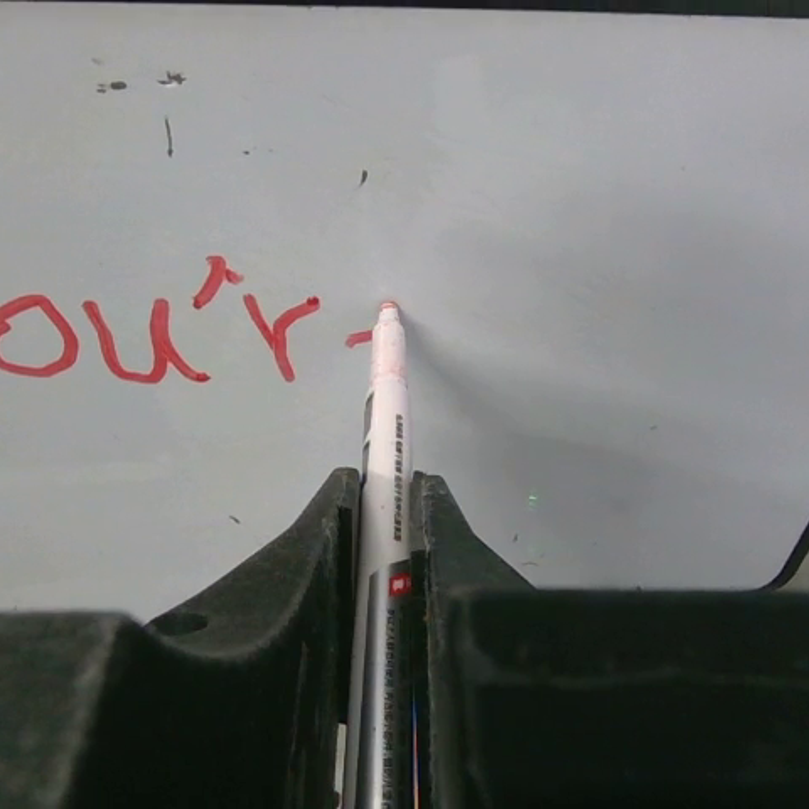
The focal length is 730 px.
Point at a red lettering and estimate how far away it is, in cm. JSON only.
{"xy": [32, 302], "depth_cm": 17.6}
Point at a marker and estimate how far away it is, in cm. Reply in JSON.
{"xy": [380, 698], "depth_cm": 10.7}
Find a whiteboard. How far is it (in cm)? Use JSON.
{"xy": [658, 203], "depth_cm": 17.3}
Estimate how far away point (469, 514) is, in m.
0.238
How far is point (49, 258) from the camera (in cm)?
16.9
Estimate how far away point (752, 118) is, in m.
0.162
